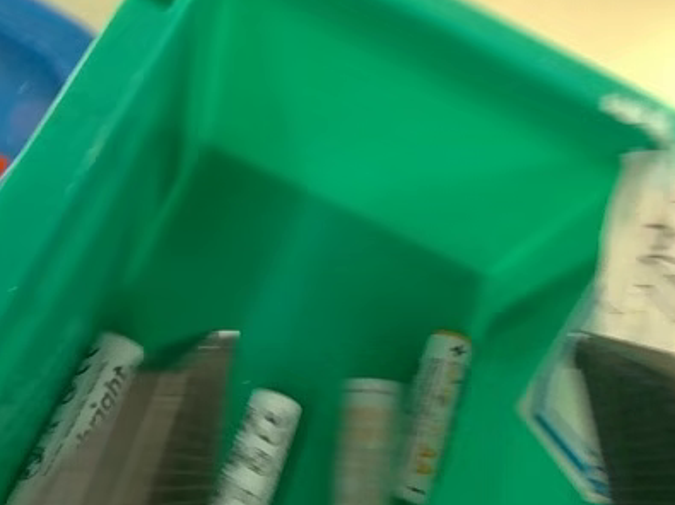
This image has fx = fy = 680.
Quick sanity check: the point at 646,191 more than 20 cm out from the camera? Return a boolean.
False
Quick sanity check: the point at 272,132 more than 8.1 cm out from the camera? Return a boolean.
True
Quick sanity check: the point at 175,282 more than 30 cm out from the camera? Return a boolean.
False
